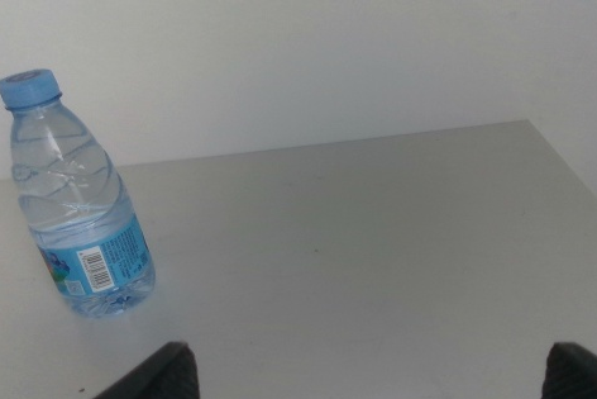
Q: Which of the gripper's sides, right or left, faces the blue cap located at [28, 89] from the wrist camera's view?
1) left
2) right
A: 1) left
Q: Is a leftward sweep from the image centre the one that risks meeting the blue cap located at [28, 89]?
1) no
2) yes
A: 2) yes
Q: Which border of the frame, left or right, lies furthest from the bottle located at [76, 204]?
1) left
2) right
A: 2) right
